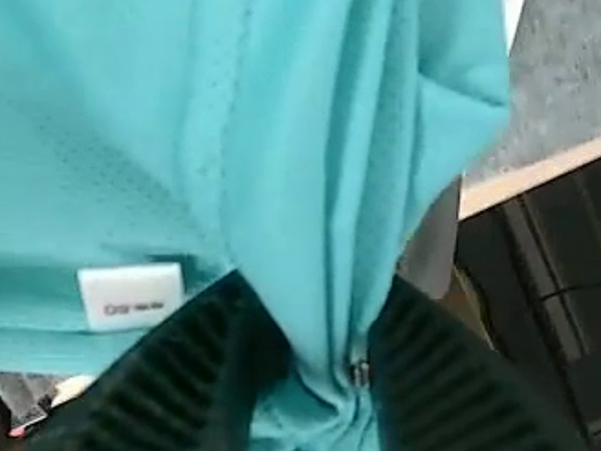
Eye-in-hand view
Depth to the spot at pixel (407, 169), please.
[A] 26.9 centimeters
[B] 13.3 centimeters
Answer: [B] 13.3 centimeters
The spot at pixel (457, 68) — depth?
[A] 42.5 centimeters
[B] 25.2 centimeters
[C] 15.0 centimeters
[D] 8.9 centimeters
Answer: [C] 15.0 centimeters
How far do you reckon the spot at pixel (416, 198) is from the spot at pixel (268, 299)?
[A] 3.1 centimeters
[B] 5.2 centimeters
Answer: [A] 3.1 centimeters
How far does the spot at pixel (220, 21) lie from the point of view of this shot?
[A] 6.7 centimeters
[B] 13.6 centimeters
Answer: [B] 13.6 centimeters
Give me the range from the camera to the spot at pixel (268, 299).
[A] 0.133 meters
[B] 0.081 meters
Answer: [A] 0.133 meters
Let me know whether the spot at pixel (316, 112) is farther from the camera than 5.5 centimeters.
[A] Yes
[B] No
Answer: [A] Yes
